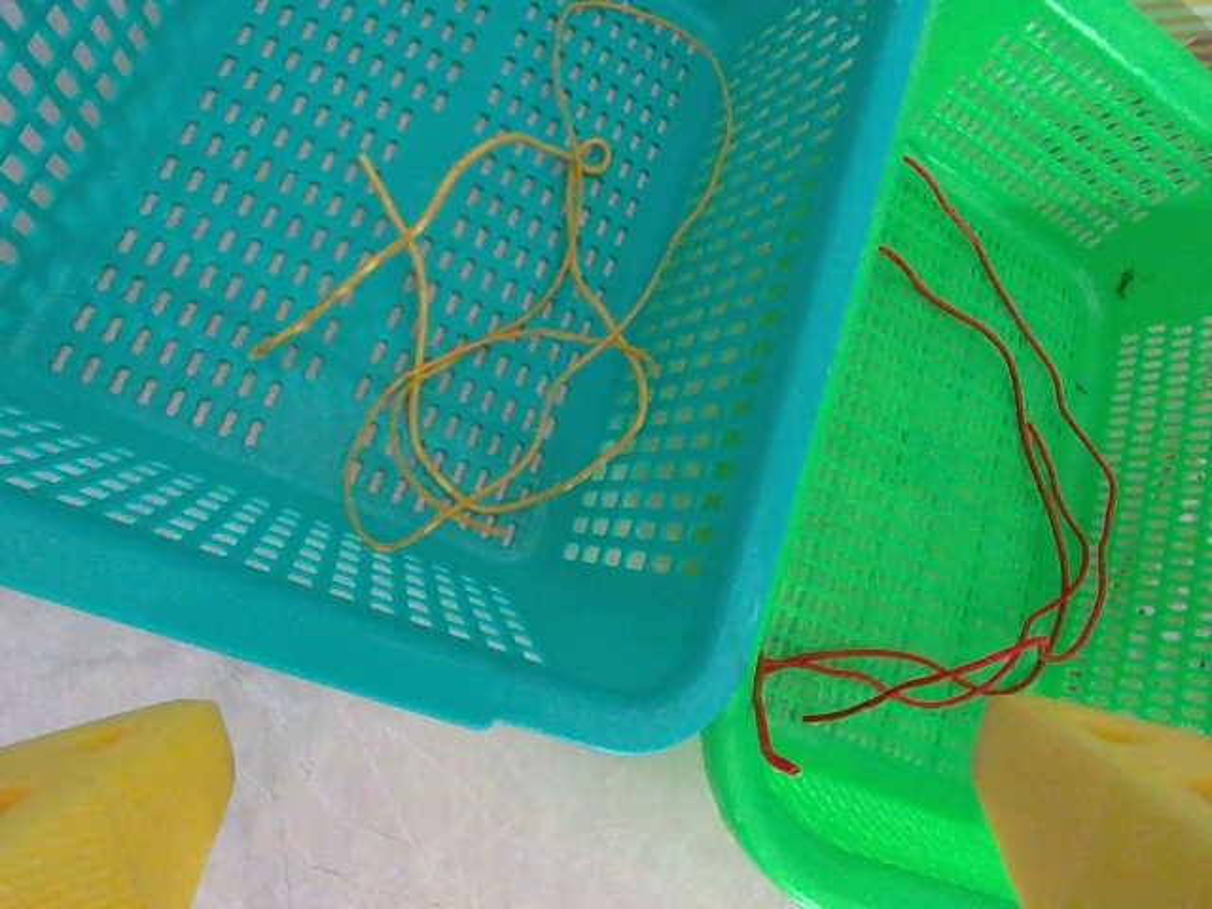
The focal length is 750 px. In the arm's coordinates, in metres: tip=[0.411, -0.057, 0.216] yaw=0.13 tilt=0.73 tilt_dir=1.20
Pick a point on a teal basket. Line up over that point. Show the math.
Teal basket: at (379, 606)
Spot straight below the gripper: (450, 670)
Error right in the picture ≈ -0.015 m
Error up in the picture ≈ 0.015 m
Picture right, in the arm's axes = (cos(yaw), sin(yaw)) = (cos(0.13), sin(0.13)) = (0.992, 0.130)
Picture up, in the arm's axes = (-sin(yaw), cos(yaw)) = (-0.130, 0.992)
Move = error right × picture right + error up × picture up = -0.015 × (0.992, 0.130) + 0.015 × (-0.130, 0.992) = (-0.017, 0.013) m
Target = tip + move = (0.411, -0.057) + (-0.017, 0.013) = (0.394, -0.044) m
Length of the move = √((-0.017)² + 0.013²) = 0.021 m
Lined up before moving (within 0.02 m)? 0.021 ≥ 0.02, so no
